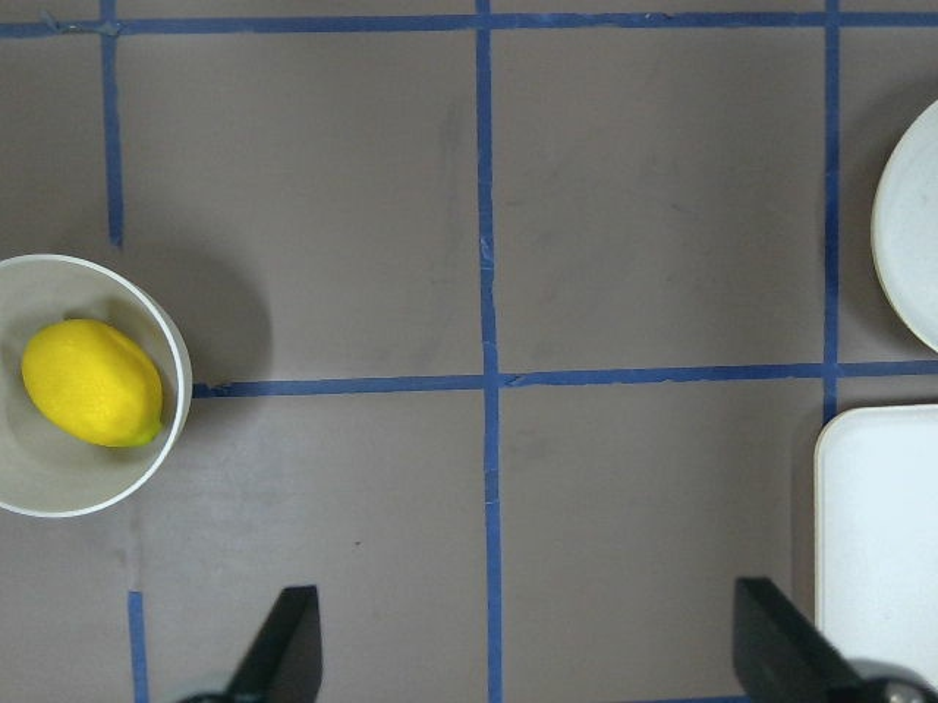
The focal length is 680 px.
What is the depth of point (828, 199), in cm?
46.5
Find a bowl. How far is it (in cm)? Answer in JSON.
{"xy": [56, 475], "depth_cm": 42.7}
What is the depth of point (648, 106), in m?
0.455
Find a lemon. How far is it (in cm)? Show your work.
Pixel: (93, 381)
Endpoints: (91, 320), (91, 443)
Size in pixels = 443 − 320 = 123 px
Physical size ≈ 7.5 cm
Depth = focal length × physical size / size in pixels = 680 × 7.5 / 123 = 41.5 cm
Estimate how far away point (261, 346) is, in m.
0.458
